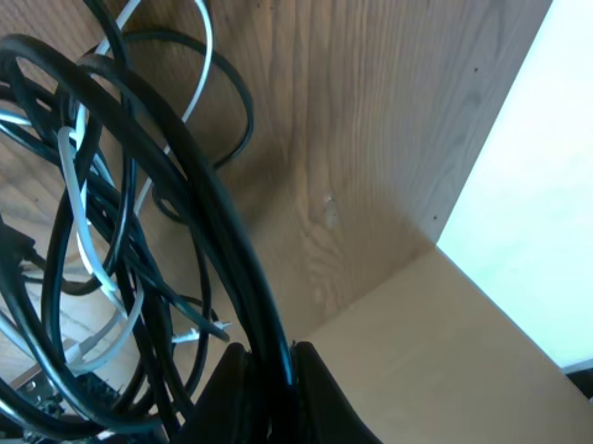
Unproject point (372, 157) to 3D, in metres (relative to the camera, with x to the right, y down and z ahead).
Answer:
(0.085, -0.074, 0.465)

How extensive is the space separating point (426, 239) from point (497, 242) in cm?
16.0

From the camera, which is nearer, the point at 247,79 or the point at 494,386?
the point at 247,79

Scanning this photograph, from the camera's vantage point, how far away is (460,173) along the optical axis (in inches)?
27.23

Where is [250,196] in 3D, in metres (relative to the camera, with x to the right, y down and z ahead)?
(-0.045, -0.024, 0.382)

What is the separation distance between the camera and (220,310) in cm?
55.3

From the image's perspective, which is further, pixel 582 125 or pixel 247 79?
pixel 582 125

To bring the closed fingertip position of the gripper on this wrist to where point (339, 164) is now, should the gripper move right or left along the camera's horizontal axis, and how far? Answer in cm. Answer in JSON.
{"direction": "right", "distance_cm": 5.2}

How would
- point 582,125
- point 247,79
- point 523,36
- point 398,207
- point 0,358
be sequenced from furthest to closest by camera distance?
point 398,207 > point 582,125 > point 523,36 > point 0,358 > point 247,79

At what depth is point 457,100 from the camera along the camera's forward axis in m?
0.48

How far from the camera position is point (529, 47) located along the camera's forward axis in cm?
48.1

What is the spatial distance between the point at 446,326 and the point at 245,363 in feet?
3.05

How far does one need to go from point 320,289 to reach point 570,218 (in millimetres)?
392

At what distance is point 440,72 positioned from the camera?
409mm

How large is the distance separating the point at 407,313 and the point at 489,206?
0.34 metres

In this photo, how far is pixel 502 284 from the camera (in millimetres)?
828

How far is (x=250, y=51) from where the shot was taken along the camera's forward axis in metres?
0.26

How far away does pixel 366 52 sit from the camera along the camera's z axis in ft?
1.06

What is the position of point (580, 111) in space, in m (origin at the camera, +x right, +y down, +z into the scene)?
(0.327, -0.128, 0.483)

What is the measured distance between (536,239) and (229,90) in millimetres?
596

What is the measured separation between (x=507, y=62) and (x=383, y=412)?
2.309 feet

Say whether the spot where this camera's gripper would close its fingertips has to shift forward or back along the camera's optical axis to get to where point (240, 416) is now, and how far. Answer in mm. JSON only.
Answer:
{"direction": "back", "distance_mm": 32}

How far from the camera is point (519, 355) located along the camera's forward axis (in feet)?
2.87

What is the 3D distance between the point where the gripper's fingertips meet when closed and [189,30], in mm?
200

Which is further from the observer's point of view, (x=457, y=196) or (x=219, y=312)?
(x=457, y=196)

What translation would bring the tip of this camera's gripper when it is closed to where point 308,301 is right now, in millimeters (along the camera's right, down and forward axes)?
(27, 113, 651)

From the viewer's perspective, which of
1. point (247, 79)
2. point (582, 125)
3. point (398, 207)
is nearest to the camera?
point (247, 79)
